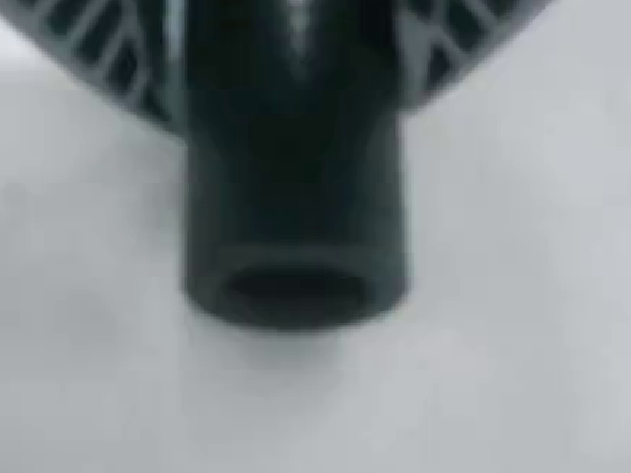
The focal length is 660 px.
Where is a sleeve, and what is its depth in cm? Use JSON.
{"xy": [296, 187], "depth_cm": 11.2}
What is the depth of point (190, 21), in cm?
12.7
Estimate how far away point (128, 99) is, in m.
0.128
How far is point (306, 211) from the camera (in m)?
0.111
